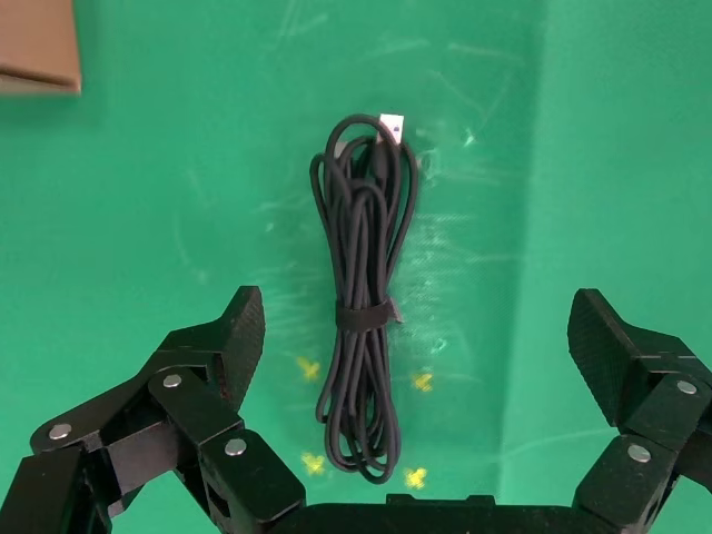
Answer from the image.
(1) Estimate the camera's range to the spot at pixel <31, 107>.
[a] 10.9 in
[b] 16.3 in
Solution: [a]
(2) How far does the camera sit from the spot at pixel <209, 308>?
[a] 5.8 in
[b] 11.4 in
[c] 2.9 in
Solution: [b]
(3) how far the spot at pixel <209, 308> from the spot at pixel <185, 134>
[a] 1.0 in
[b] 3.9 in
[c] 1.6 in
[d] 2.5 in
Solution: [b]
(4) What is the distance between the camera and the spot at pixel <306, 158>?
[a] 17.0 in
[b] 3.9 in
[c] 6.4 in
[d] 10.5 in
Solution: [d]
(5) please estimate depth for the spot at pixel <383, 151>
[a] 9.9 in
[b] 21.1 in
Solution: [a]
